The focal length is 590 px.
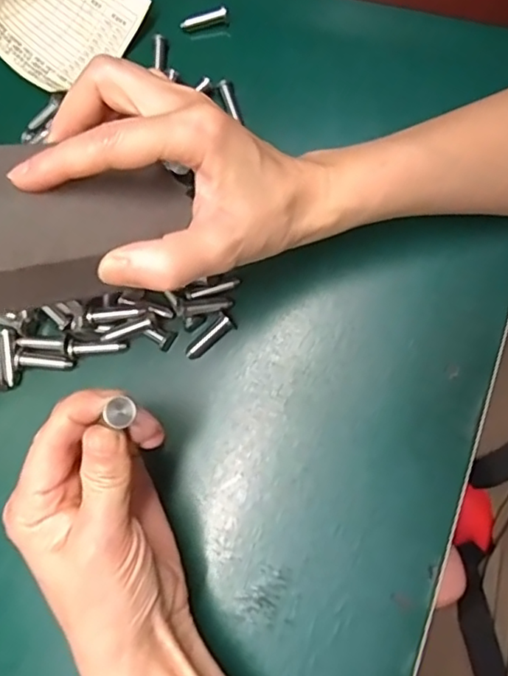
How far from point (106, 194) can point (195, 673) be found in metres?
0.203

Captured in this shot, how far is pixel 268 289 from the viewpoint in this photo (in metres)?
0.328

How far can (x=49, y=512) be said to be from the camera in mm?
251

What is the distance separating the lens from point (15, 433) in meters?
0.340

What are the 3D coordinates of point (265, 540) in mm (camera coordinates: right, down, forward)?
(6, 98, 307)

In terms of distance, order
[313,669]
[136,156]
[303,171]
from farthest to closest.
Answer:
[313,669] > [303,171] > [136,156]

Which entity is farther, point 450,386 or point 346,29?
point 346,29

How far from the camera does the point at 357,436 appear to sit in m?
0.312

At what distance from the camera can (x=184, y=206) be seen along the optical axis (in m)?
0.252

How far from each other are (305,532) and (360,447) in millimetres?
50

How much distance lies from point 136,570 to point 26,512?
0.050 m

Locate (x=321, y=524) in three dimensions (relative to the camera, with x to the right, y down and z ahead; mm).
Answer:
(34, 90, 306)

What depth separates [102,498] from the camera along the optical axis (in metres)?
0.243

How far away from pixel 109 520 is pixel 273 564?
10.0cm

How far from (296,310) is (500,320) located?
10.8 cm

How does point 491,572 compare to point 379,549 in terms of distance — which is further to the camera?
point 491,572

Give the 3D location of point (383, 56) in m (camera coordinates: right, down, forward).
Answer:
(0.086, -0.189, 0.371)

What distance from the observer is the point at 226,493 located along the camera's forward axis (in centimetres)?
31.3

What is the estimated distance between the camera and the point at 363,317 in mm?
319

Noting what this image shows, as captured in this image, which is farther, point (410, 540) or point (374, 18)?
point (374, 18)

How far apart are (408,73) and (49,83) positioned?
0.761 feet

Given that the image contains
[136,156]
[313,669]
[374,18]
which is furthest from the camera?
[374,18]

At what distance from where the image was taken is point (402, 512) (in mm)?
305
